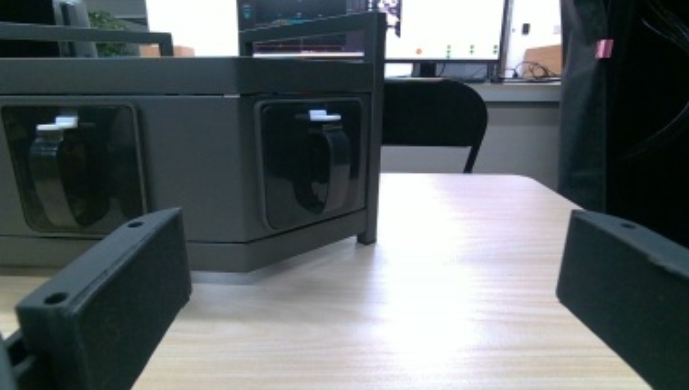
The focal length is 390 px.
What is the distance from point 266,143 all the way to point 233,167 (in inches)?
0.71

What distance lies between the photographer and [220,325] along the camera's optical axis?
16.8 centimetres

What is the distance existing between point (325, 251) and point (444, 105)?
823 millimetres

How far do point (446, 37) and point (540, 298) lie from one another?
1.81m

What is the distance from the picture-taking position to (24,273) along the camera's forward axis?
8.92 inches

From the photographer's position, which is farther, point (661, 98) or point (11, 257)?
point (661, 98)

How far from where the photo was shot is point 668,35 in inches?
45.60

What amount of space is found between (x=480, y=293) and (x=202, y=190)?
0.476ft

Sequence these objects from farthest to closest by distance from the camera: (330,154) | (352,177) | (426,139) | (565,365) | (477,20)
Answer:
1. (477,20)
2. (426,139)
3. (352,177)
4. (330,154)
5. (565,365)

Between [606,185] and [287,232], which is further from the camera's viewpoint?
[606,185]

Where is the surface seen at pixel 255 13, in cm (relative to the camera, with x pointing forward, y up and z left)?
(183.9, 85.5, 42.1)

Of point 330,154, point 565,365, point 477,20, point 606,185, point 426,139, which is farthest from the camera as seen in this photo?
point 477,20

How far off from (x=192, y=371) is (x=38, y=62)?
0.15 m

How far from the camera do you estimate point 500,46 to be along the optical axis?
177.6cm

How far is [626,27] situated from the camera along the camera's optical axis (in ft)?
3.85

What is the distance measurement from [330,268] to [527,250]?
13.1 centimetres

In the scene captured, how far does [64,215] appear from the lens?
0.17m

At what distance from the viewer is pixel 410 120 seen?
1011 mm

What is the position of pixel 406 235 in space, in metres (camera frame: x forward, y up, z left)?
(0.279, -0.029, -0.044)

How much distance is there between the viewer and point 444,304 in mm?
187

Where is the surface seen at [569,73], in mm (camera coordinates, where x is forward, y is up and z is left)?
(1300, 401, -738)

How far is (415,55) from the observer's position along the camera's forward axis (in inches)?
71.97
